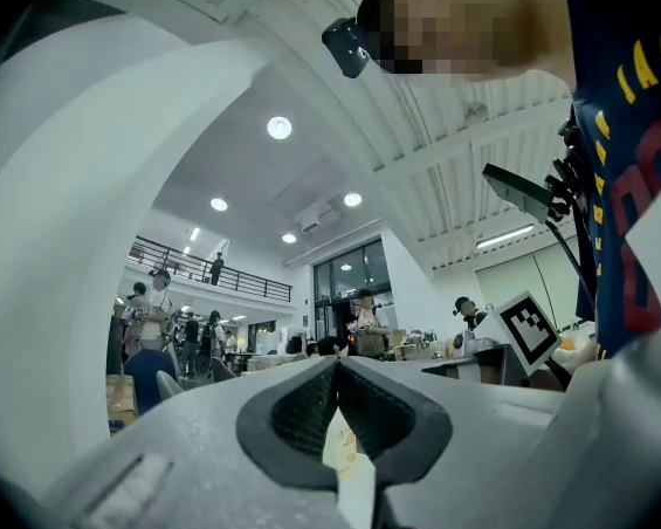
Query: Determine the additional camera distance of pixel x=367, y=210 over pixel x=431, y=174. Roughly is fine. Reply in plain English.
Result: Looks like 3.8 meters.
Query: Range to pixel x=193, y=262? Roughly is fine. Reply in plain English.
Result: Its depth is about 4.9 meters.
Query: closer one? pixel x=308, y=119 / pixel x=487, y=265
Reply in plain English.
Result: Pretty sure it's pixel x=308, y=119.
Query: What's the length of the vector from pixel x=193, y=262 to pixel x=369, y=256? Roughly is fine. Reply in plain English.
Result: Just about 6.0 meters.
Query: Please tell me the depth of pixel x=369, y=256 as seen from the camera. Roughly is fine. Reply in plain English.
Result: 6.2 meters.
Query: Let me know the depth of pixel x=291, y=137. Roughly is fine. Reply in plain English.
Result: Maybe 3.3 meters.
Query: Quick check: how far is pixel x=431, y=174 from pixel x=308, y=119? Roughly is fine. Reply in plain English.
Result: Close to 1.5 meters.
